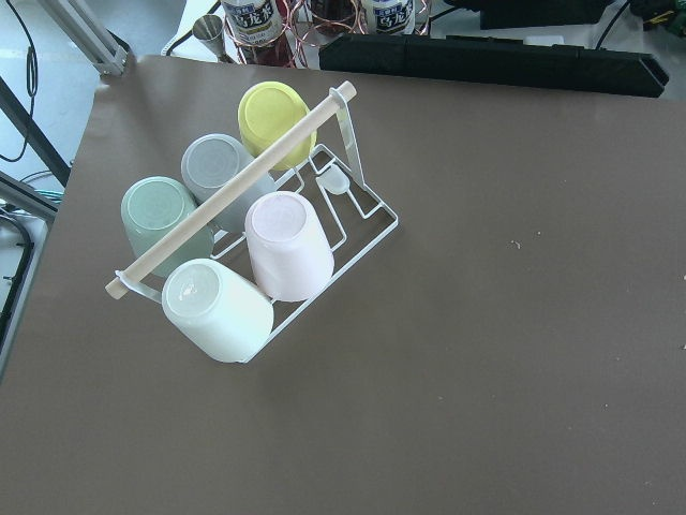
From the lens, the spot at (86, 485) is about 0.505m away.
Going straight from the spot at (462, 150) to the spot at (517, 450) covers 0.318m.
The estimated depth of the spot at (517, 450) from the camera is 0.471m.
